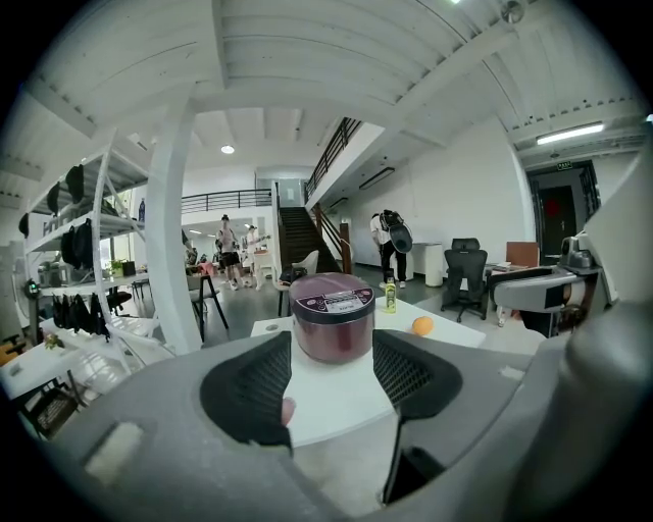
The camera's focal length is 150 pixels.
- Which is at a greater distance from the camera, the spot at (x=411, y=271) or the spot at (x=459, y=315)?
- The spot at (x=411, y=271).
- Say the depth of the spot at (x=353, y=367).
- 1.3 ft.
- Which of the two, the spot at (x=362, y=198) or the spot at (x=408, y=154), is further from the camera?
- The spot at (x=362, y=198).
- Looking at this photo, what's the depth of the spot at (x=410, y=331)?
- 1.7 ft.
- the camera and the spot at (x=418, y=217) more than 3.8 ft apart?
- Yep.
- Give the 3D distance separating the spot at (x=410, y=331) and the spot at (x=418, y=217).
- 9.7 ft.
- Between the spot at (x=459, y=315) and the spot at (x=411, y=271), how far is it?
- 4.5 ft.
